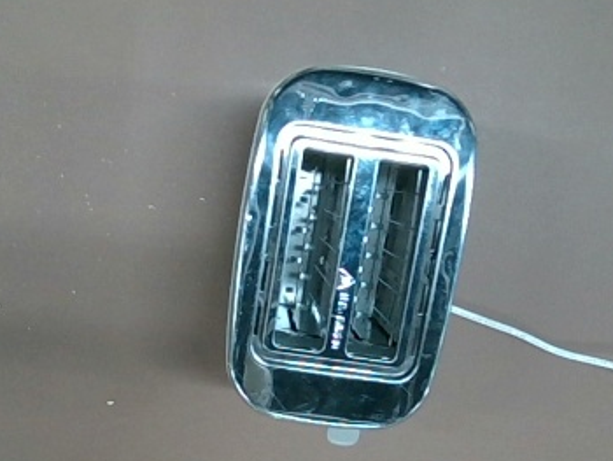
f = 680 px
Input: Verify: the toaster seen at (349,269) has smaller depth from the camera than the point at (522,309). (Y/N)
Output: Y.
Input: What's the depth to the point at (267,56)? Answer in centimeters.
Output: 63.2 centimeters.
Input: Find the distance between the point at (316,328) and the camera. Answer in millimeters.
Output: 566 millimeters.
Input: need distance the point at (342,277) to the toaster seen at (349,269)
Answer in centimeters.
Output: 0.8 centimeters.
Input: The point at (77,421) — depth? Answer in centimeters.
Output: 64.3 centimeters.
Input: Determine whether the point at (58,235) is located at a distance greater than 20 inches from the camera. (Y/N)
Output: Y.
